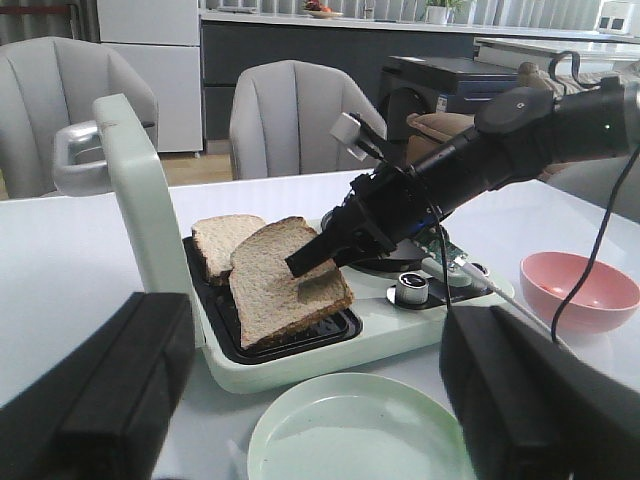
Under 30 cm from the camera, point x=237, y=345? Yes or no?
No
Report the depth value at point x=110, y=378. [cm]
7.5 cm
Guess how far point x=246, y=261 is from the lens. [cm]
50.3 cm
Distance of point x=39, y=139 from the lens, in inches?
59.9 in
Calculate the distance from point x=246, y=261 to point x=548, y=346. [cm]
43.2 cm
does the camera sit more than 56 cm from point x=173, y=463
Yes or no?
No
